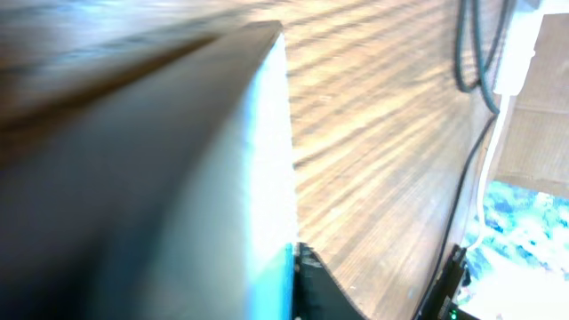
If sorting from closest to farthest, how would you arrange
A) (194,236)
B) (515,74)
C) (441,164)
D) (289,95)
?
1. (194,236)
2. (289,95)
3. (441,164)
4. (515,74)

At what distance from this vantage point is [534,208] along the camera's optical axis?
2.837 feet

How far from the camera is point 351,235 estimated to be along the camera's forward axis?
0.162 metres

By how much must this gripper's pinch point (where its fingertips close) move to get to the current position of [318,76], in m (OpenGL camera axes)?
(0.013, 0.064, -0.009)

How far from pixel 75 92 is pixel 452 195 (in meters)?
0.406

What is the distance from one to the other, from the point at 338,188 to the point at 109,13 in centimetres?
10.9

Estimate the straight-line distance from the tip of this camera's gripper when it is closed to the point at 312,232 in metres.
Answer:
0.036

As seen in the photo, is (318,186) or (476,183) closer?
(318,186)

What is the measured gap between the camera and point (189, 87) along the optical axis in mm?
64

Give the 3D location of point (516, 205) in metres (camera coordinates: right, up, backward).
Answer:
(0.719, -0.141, -0.890)

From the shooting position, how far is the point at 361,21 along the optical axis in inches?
4.56

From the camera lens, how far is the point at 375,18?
12.3cm

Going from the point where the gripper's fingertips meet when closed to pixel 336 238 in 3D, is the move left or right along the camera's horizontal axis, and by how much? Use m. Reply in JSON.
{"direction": "right", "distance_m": 0.027}

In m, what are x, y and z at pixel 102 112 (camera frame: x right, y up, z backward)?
(-0.036, 0.009, -0.056)

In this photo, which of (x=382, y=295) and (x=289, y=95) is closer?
(x=289, y=95)

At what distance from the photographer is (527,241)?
89.9cm

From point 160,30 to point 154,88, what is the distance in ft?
0.041

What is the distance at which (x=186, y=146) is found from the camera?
0.197ft

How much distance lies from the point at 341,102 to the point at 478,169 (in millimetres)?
477

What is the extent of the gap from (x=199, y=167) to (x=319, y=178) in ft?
0.229

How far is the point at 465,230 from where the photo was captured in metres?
0.567

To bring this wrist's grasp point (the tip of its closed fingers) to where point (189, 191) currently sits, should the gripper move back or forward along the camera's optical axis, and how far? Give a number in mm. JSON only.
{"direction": "back", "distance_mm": 36}

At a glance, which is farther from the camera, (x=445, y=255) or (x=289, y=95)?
(x=445, y=255)

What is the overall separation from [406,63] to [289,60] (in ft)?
0.318

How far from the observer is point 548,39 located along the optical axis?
25.30 inches

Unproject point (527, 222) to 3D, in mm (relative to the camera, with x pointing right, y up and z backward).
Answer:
(752, -193, -887)

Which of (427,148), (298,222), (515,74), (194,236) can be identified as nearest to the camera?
(194,236)
